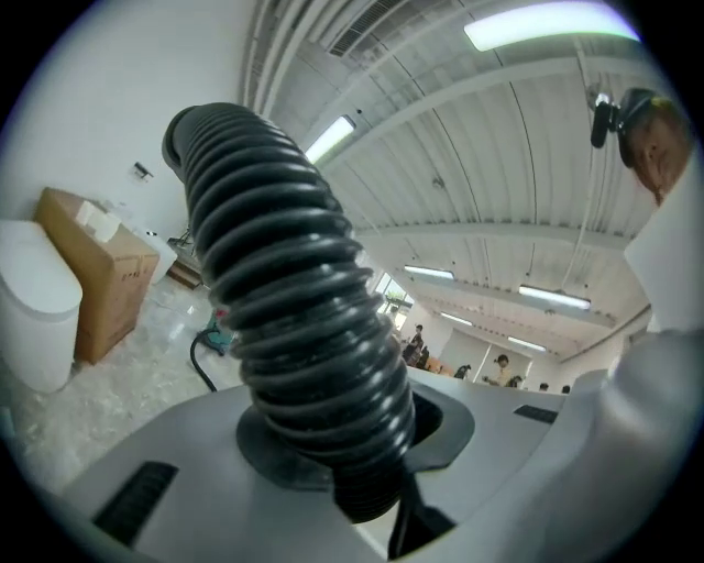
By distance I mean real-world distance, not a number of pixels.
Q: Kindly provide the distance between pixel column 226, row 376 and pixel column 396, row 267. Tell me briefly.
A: approx 455 centimeters
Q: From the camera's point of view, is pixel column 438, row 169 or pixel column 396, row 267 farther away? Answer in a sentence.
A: That would be pixel column 396, row 267.
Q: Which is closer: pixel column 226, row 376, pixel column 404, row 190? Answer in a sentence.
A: It looks like pixel column 226, row 376 is nearer.
